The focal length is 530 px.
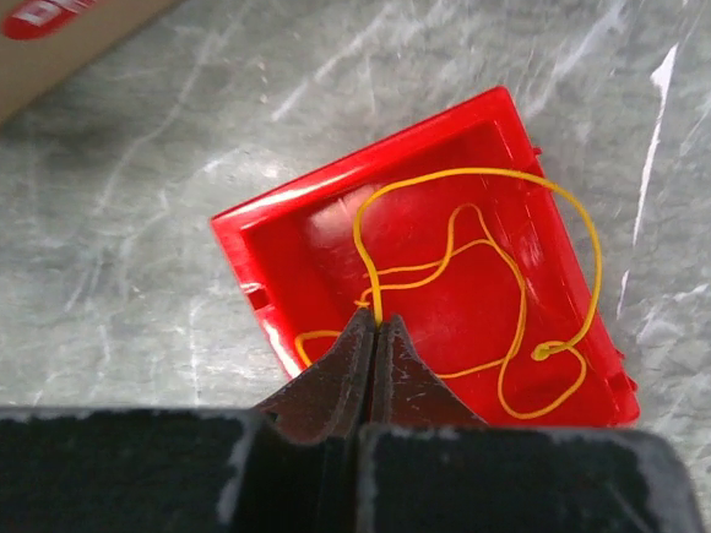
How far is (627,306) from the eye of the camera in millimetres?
271

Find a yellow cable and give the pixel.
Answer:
[462, 174]

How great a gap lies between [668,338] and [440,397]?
244 millimetres

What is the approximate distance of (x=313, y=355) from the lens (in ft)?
0.693

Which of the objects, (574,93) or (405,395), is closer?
(405,395)

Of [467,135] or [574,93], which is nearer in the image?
[467,135]

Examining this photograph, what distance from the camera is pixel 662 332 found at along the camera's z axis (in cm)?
27.2

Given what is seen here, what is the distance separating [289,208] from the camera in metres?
0.198

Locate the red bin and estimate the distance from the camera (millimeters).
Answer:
(280, 270), 218 millimeters

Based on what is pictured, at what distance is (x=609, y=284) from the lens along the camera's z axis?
269mm

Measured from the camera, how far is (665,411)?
10.97 inches

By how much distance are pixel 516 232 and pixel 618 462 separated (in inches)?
8.67

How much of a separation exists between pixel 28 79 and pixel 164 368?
152mm

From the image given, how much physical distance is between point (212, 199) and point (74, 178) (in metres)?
0.071

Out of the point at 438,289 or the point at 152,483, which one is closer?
the point at 152,483

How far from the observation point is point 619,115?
25.5 cm

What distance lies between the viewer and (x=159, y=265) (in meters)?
0.287

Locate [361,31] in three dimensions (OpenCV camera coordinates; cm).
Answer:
(0.3, -11.6, 25.8)

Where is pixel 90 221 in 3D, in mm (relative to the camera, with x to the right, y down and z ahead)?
(-136, -24, 285)
